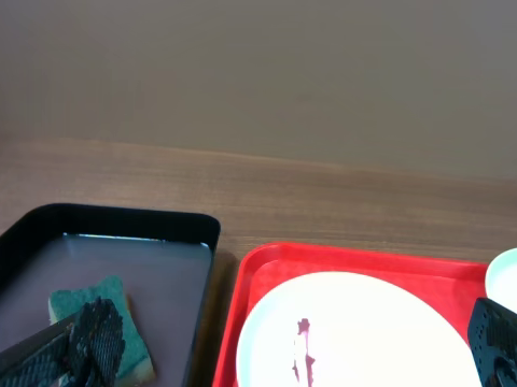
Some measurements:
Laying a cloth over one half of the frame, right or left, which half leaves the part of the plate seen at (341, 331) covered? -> right
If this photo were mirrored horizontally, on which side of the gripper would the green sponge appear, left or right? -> right
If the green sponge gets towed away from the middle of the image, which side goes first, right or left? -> left
